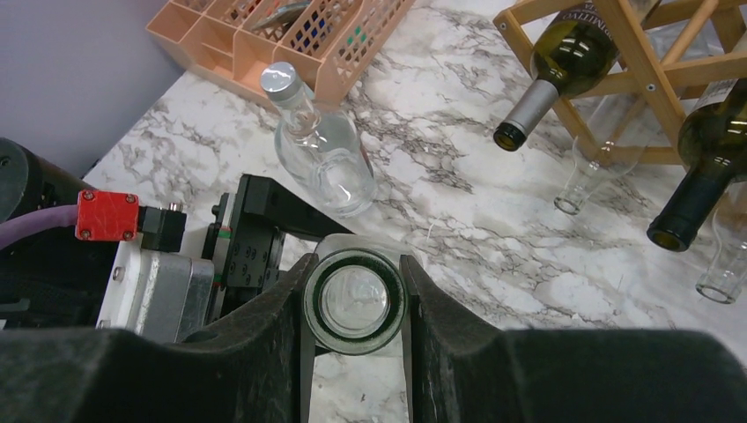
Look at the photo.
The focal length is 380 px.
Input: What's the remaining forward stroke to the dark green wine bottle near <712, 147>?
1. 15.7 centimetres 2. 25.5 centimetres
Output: 1
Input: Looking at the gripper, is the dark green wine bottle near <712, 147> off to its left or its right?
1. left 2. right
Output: 2
